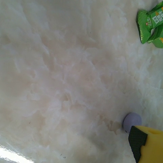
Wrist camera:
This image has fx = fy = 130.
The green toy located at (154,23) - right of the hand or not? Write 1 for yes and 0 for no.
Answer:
1
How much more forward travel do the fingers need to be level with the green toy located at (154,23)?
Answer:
9.1in
